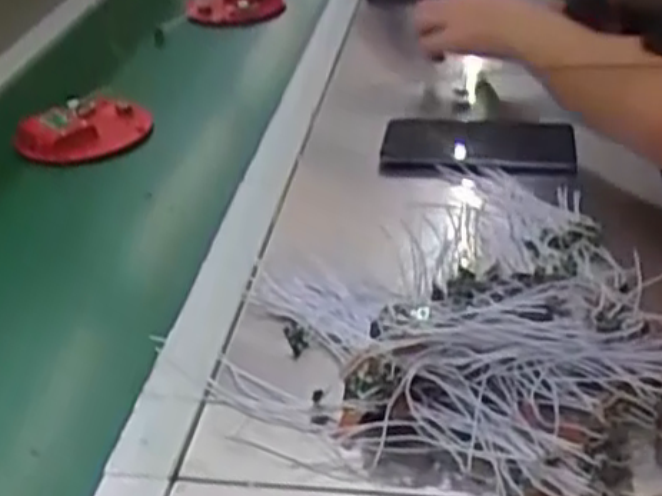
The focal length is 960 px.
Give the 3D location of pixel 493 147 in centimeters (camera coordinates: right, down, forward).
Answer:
(14.4, -8.8, 84.1)

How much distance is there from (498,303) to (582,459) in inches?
3.62

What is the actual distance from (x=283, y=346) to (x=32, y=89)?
388mm

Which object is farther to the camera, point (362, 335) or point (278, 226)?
point (278, 226)

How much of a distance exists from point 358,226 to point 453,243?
0.078 meters

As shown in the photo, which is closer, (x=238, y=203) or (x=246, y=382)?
(x=246, y=382)

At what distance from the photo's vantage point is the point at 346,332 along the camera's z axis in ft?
1.945

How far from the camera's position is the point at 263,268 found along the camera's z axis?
65.0 centimetres

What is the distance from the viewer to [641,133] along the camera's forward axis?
885 mm

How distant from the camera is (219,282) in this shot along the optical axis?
2.085 ft

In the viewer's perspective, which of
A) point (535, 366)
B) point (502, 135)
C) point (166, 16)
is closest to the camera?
point (535, 366)

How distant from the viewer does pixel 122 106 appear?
882 millimetres

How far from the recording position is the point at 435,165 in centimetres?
77.8

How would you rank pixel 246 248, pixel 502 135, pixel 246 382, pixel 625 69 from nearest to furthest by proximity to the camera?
pixel 246 382 → pixel 246 248 → pixel 625 69 → pixel 502 135

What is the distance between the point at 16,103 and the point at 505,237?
0.442 metres

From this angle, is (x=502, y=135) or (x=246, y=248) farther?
(x=502, y=135)

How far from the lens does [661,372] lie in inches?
20.55

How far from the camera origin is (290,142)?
2.780 ft

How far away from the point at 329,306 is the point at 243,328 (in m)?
0.056

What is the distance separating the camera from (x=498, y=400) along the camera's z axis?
1.670 feet

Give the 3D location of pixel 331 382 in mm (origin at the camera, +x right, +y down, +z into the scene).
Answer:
(0, 79, 565)

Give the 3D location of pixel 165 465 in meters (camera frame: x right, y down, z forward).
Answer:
(-0.089, 0.117, 0.516)
